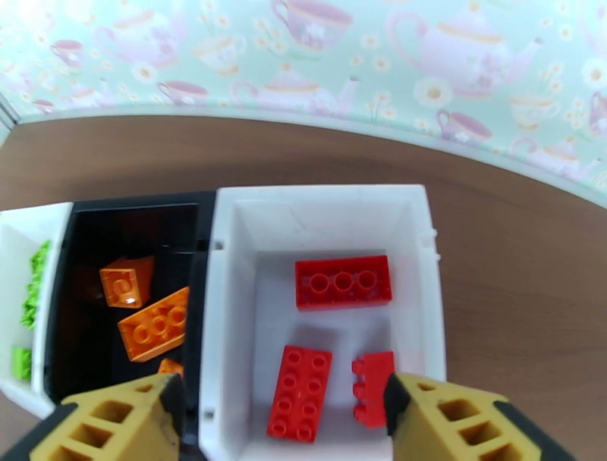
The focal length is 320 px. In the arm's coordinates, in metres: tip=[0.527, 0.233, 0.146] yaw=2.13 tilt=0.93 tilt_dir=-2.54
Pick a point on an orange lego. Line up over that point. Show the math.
Orange lego: pixel (155, 330)
Where the gripper would land: (306, 384)
Gap right in the picture ~ -0.107 m
Gap up in the picture ~ 0.033 m
Picture right, in the arm's axes = (cos(yaw), sin(yaw)) = (cos(2.13), sin(2.13)) = (-0.531, 0.848)
Picture up, in the arm's axes = (-sin(yaw), cos(yaw)) = (-0.848, -0.531)
Move = gap right * picture right + gap up * picture up = -0.107 * (-0.531, 0.848) + 0.033 * (-0.848, -0.531) = (0.029, -0.108) m
Goal = tip + move = (0.527, 0.233) + (0.029, -0.108) = (0.556, 0.125) m
Length of the move = sqrt(0.029**2 + (-0.108)**2) = 0.112 m
Lined up already (within 0.02 m)? 0.112 >= 0.02, so no
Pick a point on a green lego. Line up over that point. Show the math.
Green lego: pixel (39, 258)
Where the gripper would land: (306, 384)
Gap right in the picture ~ -0.256 m
Gap up in the picture ~ 0.086 m
Picture right, in the arm's axes = (cos(yaw), sin(yaw)) = (cos(2.13), sin(2.13)) = (-0.531, 0.848)
Picture up, in the arm's axes = (-sin(yaw), cos(yaw)) = (-0.848, -0.531)
Move = gap right * picture right + gap up * picture up = -0.256 * (-0.531, 0.848) + 0.086 * (-0.848, -0.531) = (0.063, -0.263) m
Goal = tip + move = (0.527, 0.233) + (0.063, -0.263) = (0.590, -0.030) m
Length of the move = sqrt(0.063**2 + (-0.263)**2) = 0.270 m
Lined up already (within 0.02 m)? 0.270 >= 0.02, so no
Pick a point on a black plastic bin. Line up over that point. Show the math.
Black plastic bin: pixel (167, 227)
Where the gripper would land: (306, 384)
Gap right in the picture ~ -0.092 m
Gap up in the picture ~ 0.098 m
Picture right, in the arm's axes = (cos(yaw), sin(yaw)) = (cos(2.13), sin(2.13)) = (-0.531, 0.848)
Picture up, in the arm's axes = (-sin(yaw), cos(yaw)) = (-0.848, -0.531)
Move = gap right * picture right + gap up * picture up = -0.092 * (-0.531, 0.848) + 0.098 * (-0.848, -0.531) = (-0.034, -0.130) m
Goal = tip + move = (0.527, 0.233) + (-0.034, -0.130) = (0.493, 0.103) m
Length of the move = sqrt((-0.034)**2 + (-0.130)**2) = 0.134 m
Lined up already (within 0.02 m)? 0.134 >= 0.02, so no
